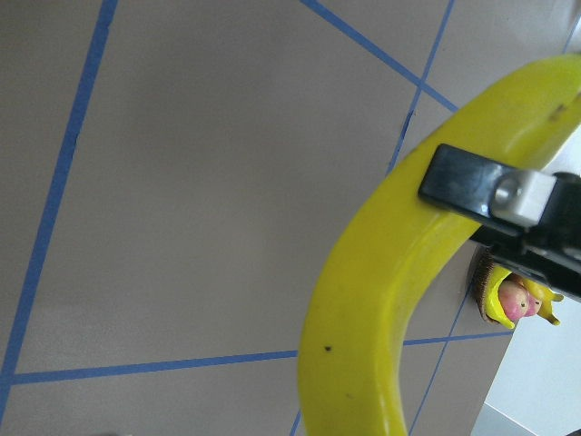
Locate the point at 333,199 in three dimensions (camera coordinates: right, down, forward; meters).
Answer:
(0.054, -0.026, 0.529)

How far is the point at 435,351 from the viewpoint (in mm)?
870

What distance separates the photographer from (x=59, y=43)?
11.66 inches

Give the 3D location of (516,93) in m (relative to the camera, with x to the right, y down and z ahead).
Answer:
(0.086, -0.048, 0.160)

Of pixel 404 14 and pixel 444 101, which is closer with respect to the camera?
pixel 404 14

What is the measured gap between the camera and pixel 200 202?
40.9cm

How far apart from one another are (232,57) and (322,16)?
11.5 cm

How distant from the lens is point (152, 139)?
359mm

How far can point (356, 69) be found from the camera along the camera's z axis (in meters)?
0.484

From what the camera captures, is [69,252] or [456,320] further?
[456,320]

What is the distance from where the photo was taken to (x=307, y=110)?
457mm

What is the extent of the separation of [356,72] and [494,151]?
362mm

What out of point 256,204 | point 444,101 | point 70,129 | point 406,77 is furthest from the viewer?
point 444,101

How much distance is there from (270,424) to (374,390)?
0.506 metres

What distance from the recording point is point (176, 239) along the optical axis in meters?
0.405

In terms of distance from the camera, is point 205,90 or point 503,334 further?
point 503,334

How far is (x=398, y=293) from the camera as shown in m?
0.152

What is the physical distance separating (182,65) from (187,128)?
5.3 cm

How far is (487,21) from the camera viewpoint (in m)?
0.617

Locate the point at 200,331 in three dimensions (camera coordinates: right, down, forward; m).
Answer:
(-0.098, 0.121, 0.459)

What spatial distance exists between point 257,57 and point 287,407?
18.48 inches

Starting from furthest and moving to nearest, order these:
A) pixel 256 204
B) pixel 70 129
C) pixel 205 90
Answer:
pixel 256 204 > pixel 205 90 > pixel 70 129

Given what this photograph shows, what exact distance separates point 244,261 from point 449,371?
0.703 meters
